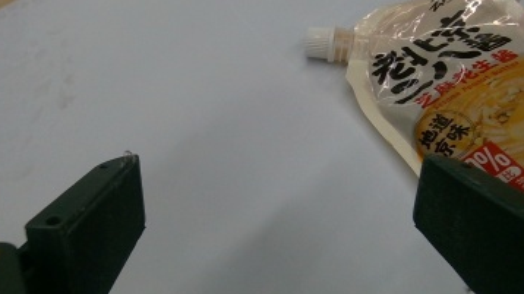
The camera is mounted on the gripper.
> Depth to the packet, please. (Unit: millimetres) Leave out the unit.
159
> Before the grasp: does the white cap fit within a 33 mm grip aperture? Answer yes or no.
yes
